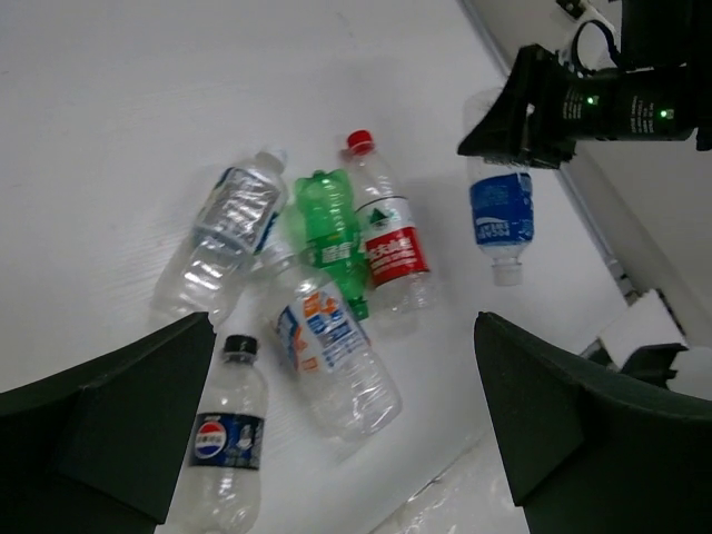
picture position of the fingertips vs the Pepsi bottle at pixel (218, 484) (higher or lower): higher
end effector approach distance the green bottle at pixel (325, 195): 0.26 m
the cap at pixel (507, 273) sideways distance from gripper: right by 0.17 m
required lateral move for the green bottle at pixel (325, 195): left
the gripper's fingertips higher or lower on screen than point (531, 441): higher
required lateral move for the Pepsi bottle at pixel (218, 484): left
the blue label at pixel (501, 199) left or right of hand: right
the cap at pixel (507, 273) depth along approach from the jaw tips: 0.21 m
